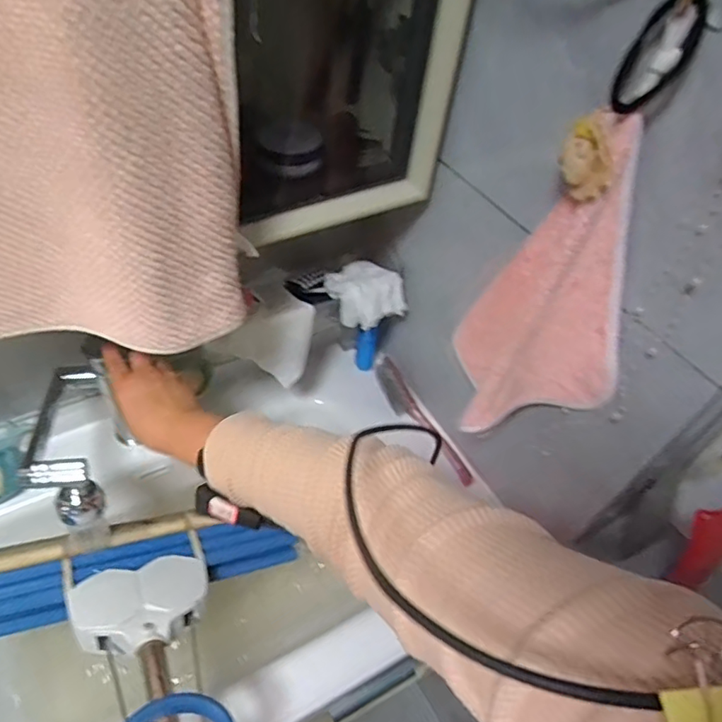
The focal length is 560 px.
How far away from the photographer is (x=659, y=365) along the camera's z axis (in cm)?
49.5

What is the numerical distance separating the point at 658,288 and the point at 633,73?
15.8 centimetres

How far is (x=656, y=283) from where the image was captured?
1.548 ft

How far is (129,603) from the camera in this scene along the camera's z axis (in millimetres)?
522

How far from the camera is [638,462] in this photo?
53.7 cm

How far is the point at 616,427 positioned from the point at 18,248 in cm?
53.9

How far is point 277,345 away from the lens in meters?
0.695

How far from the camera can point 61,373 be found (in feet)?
2.148

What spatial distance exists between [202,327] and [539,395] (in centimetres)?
34.9

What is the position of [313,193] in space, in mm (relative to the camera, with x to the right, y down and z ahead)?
(-74, -245, 840)

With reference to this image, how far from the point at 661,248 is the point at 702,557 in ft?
0.990

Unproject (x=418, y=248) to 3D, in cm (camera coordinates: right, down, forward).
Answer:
(7.4, -14.9, 77.4)

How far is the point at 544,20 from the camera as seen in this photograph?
48.7 cm

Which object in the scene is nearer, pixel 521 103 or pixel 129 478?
pixel 521 103

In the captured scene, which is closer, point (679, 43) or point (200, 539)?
point (679, 43)

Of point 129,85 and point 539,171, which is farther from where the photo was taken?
point 539,171

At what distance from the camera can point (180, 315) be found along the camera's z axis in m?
0.478

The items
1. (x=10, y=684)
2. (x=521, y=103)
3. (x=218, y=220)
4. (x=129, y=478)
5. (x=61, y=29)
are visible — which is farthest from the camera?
(x=129, y=478)

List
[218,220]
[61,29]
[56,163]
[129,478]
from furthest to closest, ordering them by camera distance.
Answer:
[129,478]
[218,220]
[56,163]
[61,29]

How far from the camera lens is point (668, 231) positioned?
0.446 m

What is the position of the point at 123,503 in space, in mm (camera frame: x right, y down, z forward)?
(-347, 208, 765)

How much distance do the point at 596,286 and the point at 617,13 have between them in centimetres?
19.6

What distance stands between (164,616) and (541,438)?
1.479 ft
